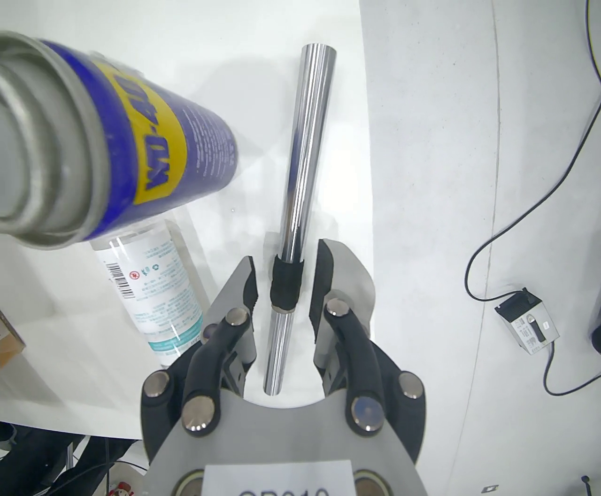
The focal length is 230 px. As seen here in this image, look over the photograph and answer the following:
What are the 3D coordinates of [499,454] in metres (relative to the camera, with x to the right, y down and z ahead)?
(1.160, 1.190, 1.164)

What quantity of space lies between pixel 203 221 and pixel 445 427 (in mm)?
1551

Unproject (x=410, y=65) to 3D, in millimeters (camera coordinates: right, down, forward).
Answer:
(294, -472, 557)

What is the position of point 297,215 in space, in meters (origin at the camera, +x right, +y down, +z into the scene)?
(0.000, -0.017, 0.129)

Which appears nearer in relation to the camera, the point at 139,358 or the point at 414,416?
the point at 414,416

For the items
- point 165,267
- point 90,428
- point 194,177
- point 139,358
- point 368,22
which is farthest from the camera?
point 368,22

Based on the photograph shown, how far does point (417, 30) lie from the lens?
1.725 ft

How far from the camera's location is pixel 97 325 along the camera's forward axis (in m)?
0.18

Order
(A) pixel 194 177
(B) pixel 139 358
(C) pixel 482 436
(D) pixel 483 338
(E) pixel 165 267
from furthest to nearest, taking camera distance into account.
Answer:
(C) pixel 482 436
(D) pixel 483 338
(B) pixel 139 358
(E) pixel 165 267
(A) pixel 194 177

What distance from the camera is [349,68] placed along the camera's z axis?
0.11 metres

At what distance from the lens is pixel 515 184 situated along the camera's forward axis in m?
0.63

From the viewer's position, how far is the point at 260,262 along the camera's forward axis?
15.4 cm

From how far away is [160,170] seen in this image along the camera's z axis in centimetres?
6.1

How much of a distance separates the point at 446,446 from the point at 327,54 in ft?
5.73

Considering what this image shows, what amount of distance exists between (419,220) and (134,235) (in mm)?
749

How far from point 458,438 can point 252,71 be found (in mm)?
1722

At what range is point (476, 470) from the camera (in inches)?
48.20

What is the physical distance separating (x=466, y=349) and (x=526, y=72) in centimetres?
94.0

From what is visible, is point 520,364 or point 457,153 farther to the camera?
point 520,364

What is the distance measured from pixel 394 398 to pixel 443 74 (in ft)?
2.56

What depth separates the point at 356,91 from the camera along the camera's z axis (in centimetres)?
11.2

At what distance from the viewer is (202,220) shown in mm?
144
